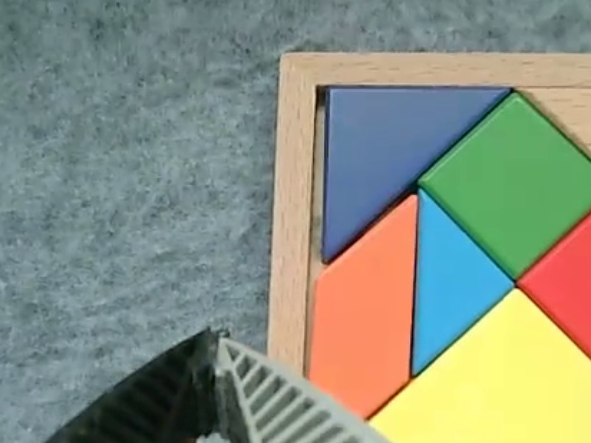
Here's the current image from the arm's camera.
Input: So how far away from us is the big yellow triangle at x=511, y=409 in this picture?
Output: about 0.160m
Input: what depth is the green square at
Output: about 0.166m
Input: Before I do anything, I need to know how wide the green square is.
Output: about 0.034m
